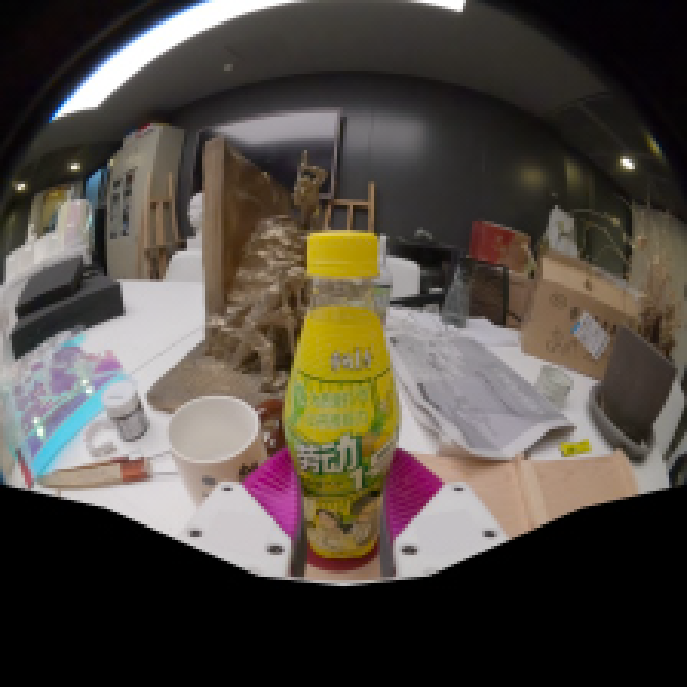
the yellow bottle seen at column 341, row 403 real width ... 5 cm
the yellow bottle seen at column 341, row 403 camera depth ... 10 cm
